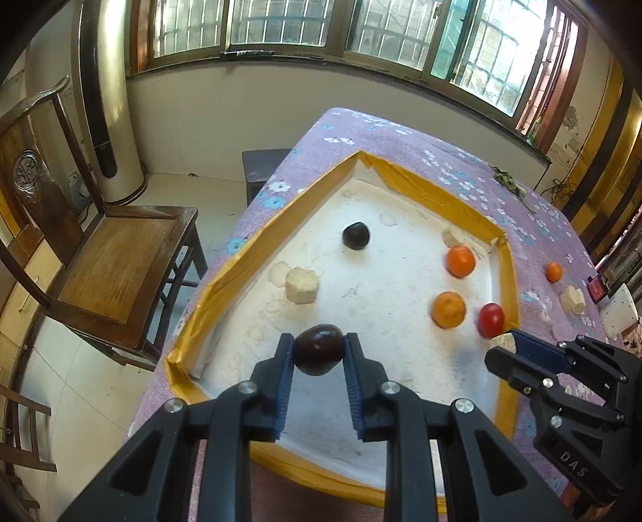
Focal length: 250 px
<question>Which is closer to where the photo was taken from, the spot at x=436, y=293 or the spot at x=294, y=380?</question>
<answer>The spot at x=294, y=380.</answer>
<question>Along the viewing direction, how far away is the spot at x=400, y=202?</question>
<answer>About 29.9cm.</answer>
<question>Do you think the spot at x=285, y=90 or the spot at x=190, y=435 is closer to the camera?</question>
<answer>The spot at x=190, y=435.</answer>
